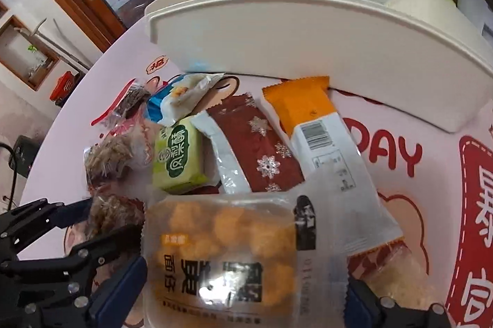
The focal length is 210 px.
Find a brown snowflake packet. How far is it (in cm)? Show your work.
Position in the image: (253, 158)
Edge pixels: (217, 163), (278, 134)
Apparent size = sqrt((278 - 217)^2 + (163 - 134)^2) = 68 px
Real size: about 4.5 cm
Depth = focal length * real size / apparent size = 210 * 4.5 / 68 = 13.9 cm
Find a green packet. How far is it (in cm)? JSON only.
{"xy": [178, 167], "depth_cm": 13.9}
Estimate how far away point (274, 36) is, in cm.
11.5
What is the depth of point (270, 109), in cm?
15.5
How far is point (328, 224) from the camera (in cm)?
8.2
